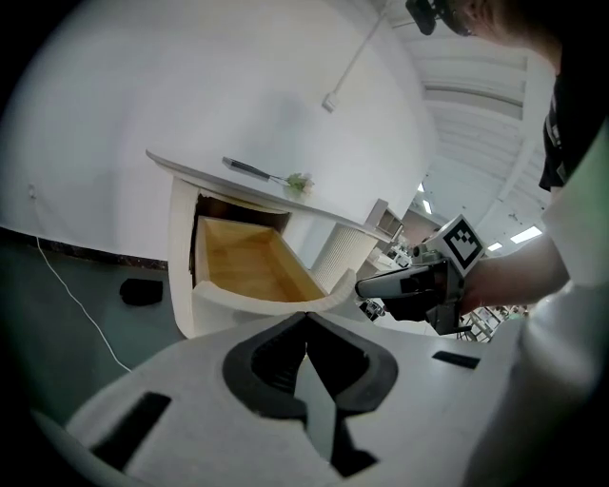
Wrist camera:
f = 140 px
### In this picture, how far from the camera is the surface at [297, 278] (mm)? No need to be exact.
334 millimetres

### depth from camera for the surface at [408, 217]
(Unit: mm) No need to be exact.
4911 millimetres

### In this image, which is closer: the surface at [294, 157] or the surface at [263, 255]?
the surface at [263, 255]

### The surface at [238, 253] nearer to the lens than the surface at [403, 253]? (Y/N)
Y

### How far would I have to move to get from the surface at [263, 255] to the surface at [238, 253] in a straight line (mm)? No need to be exact.
73 millimetres

### Tell me the distance between the surface at [319, 234] and the surface at [294, 157]. (Unit: mm) No need to be exact.
669 millimetres

### From the surface at [408, 217], how far is the surface at [403, 253] (mm)? No need to be exact.
2222 millimetres

### What depth would a depth sensor at the camera report for the surface at [319, 234] (mm)? No need to be exact.
1254 millimetres

